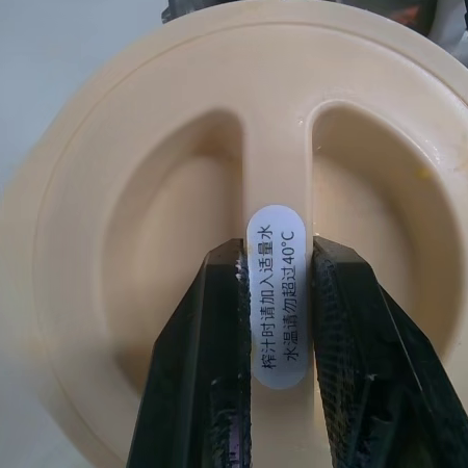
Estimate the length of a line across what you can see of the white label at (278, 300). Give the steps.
Actual size ~ 4.1 cm
Opposite edges: (275, 205), (281, 388)
Size in pixels = sqrt((281 - 275)**2 + (388 - 205)**2) = 183 px
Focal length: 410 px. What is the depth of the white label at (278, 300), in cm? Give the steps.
Distance = focal length * actual size / size in pixels = 410 * 4.1 / 183 = 9.2 cm
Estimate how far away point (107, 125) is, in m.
0.102
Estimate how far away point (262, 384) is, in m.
0.090
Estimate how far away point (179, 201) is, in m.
0.113
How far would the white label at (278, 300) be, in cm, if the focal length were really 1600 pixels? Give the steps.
Distance = focal length * actual size / size in pixels = 1600 * 4.1 / 183 = 35.8 cm
